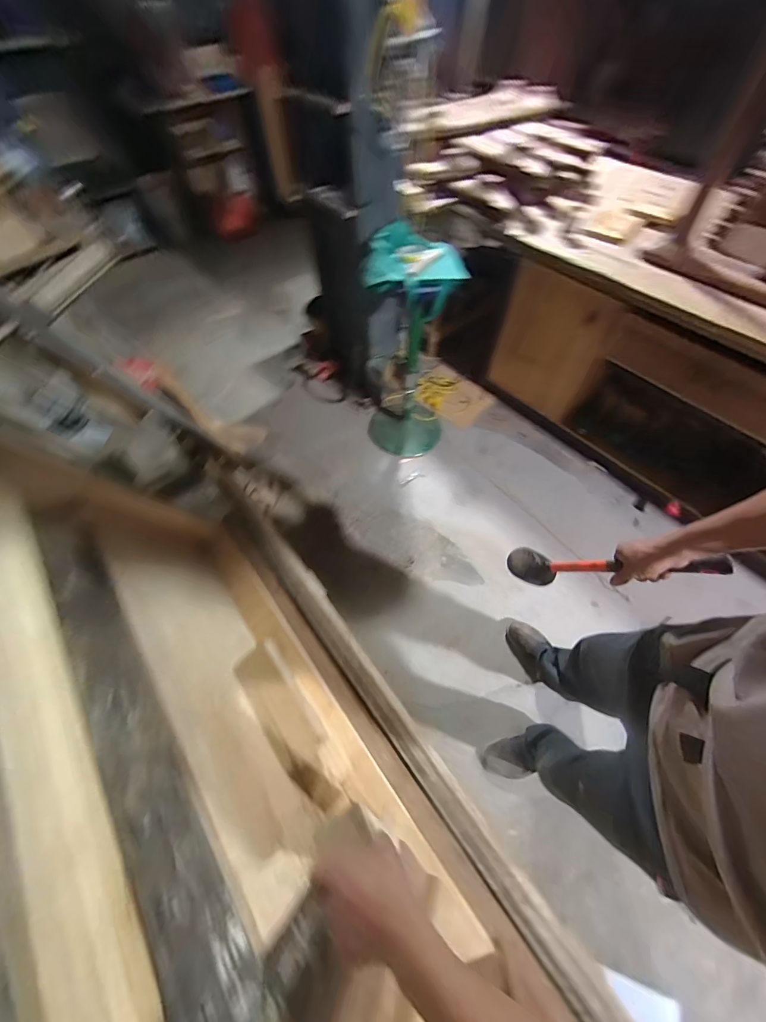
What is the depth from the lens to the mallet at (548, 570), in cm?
66.4
